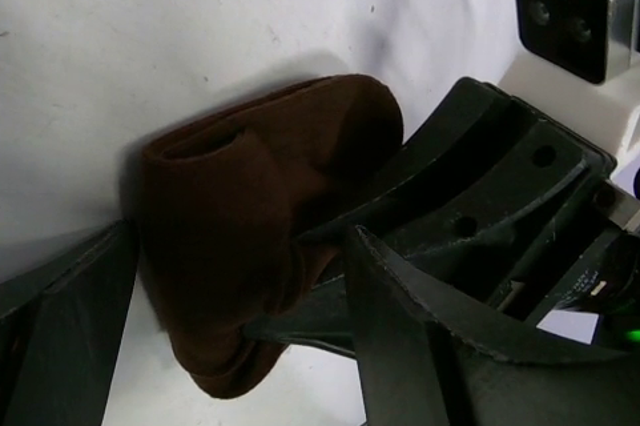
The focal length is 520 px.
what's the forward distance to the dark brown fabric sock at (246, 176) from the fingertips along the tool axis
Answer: 15 mm.
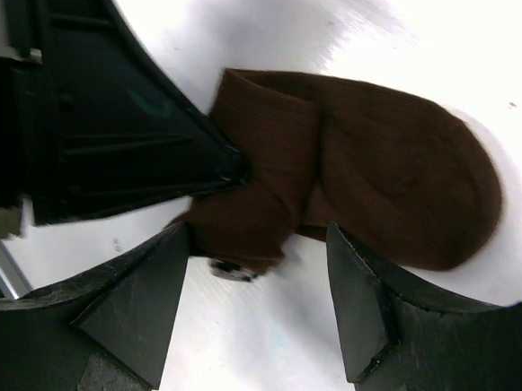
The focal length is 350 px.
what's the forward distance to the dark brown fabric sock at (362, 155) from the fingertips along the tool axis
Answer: 27 mm.
